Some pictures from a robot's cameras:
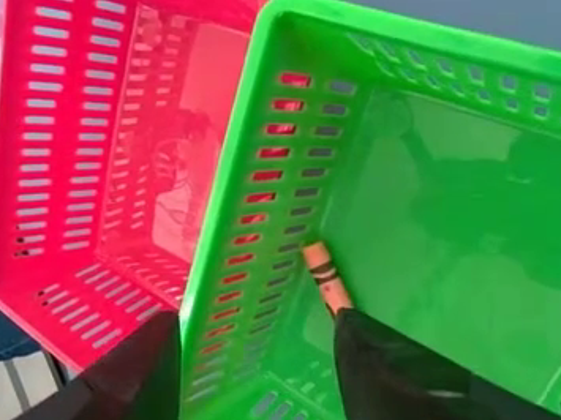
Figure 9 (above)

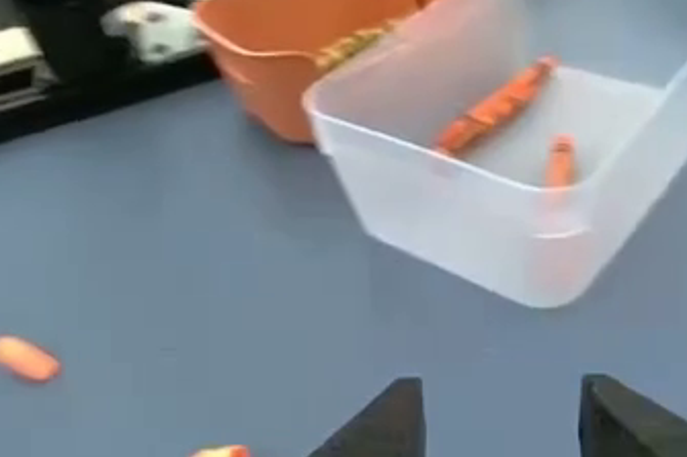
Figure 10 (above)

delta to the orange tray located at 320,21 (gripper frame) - left by 8.4 cm, up by 7.5 cm, forward by 35.0 cm
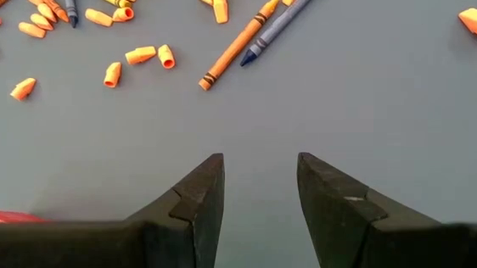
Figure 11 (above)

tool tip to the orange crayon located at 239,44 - 13.1 cm
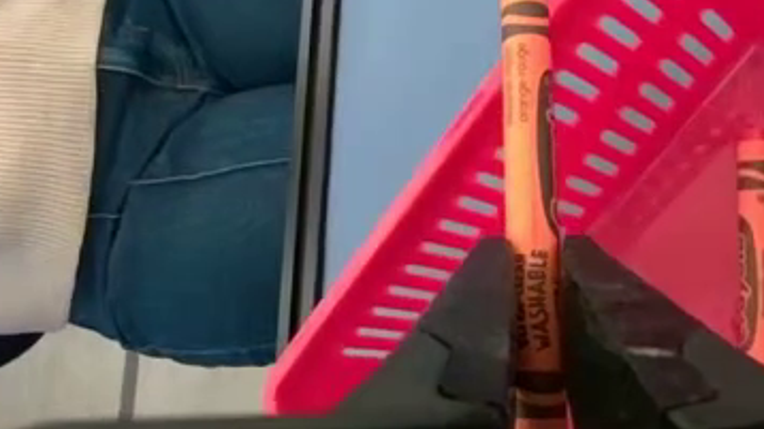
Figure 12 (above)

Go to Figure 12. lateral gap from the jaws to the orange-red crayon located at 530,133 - left by 0.3 cm
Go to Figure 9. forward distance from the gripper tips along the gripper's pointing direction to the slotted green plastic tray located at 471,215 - 5.5 cm
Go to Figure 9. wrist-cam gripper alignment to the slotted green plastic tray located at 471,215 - right by 6.8 cm, up by 0.9 cm
